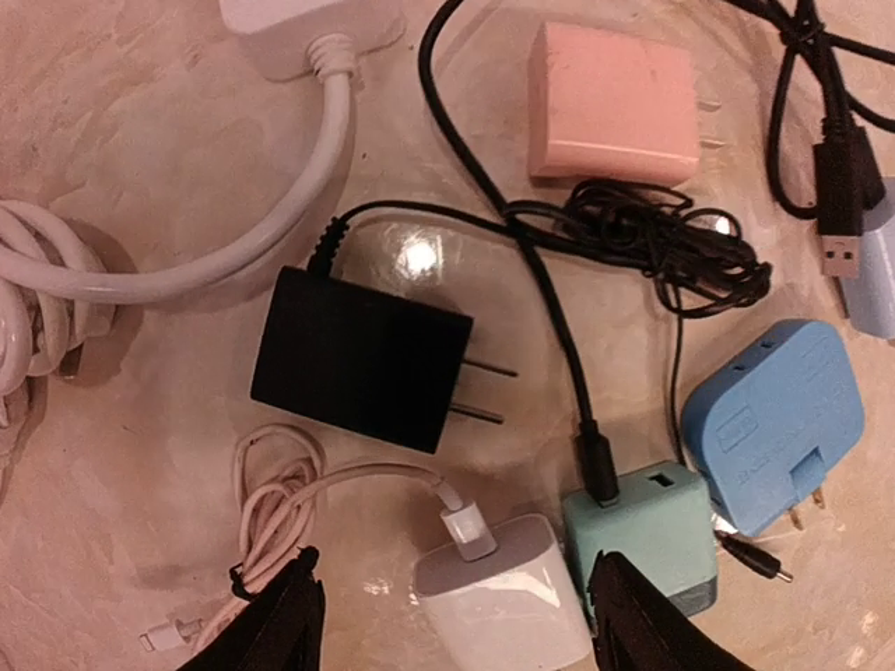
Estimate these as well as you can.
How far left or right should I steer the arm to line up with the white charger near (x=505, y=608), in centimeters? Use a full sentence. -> To be in line with the white charger near (x=505, y=608), the fingertips should slide 1.4 centimeters right.
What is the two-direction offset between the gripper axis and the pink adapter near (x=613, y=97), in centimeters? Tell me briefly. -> The gripper should go 4.0 centimeters right and 9.3 centimeters up.
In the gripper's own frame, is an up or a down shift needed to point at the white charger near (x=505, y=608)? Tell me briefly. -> It's down in the gripper's frame.
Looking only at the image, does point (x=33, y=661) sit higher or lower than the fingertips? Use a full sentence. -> In the image, point (x=33, y=661) appears lower than the fingertips.
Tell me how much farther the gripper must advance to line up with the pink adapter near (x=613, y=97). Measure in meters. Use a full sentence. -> In the pointing direction, the distance still to close between the jaws and the pink adapter near (x=613, y=97) is 0.062 meters.
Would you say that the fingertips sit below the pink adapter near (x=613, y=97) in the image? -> Yes.
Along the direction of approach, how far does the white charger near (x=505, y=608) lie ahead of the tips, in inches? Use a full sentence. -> Counting only the direction the gripper points, the white charger near (x=505, y=608) is ahead of the jaw tips by 0.5 inches.
